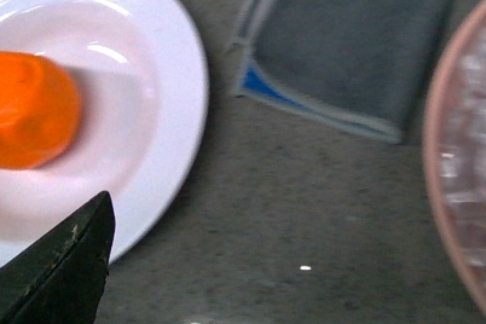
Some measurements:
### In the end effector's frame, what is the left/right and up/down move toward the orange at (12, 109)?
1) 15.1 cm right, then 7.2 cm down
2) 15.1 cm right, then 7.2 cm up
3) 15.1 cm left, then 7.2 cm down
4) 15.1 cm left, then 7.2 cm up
3

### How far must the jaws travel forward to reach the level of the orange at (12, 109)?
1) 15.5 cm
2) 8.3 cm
1

